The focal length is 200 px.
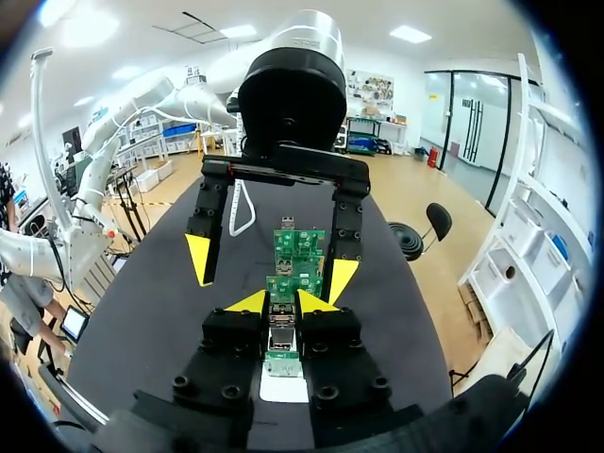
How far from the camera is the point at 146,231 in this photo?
1.674 metres

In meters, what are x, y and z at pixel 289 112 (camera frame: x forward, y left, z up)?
(0.110, 0.001, 0.067)

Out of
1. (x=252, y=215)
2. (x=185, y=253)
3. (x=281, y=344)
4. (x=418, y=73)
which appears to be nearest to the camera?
(x=281, y=344)

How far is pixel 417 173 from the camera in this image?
299.8cm

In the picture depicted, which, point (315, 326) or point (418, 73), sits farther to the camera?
point (418, 73)

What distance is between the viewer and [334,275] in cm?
13.3

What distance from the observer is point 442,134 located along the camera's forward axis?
3.179m

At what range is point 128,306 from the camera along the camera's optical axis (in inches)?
10.95

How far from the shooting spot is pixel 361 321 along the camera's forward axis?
28.1 cm

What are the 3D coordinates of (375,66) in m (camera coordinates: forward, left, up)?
(3.085, -1.848, 3.370)

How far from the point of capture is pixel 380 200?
217.0 cm

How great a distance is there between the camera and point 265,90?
9.4cm

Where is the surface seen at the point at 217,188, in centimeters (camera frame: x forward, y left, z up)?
(14.9, 5.7, 2.6)

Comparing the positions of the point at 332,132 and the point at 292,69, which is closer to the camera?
the point at 292,69

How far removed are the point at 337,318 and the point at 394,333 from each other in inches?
10.50

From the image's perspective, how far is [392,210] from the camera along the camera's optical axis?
1.985 m

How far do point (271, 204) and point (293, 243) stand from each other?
13.83 inches

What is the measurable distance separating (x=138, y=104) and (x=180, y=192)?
2.223m

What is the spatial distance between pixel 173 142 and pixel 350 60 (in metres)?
4.403

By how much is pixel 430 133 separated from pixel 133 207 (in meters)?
5.495

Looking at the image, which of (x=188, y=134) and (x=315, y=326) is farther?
(x=188, y=134)

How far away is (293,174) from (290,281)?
10.7 centimetres

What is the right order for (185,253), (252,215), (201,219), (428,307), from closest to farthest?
(201,219) → (185,253) → (252,215) → (428,307)
